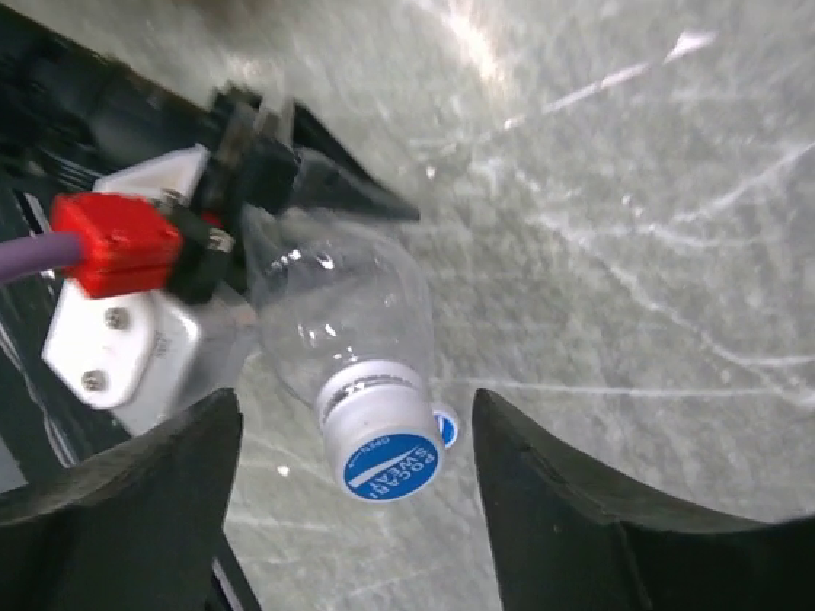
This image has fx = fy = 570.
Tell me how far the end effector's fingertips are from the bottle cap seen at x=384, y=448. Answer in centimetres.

1.7

